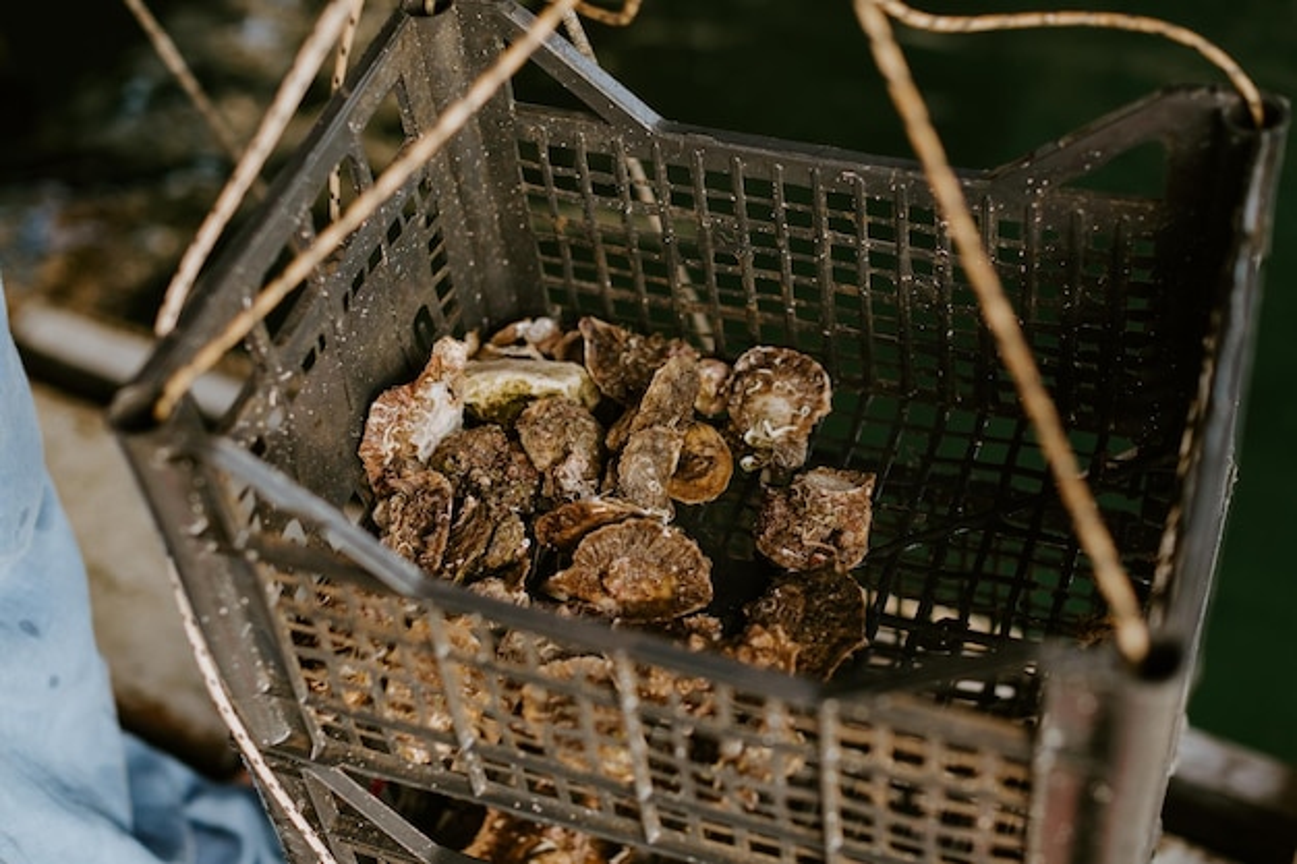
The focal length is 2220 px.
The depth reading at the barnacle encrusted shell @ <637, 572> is 115.1cm.
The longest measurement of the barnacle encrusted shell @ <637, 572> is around 8.5cm.
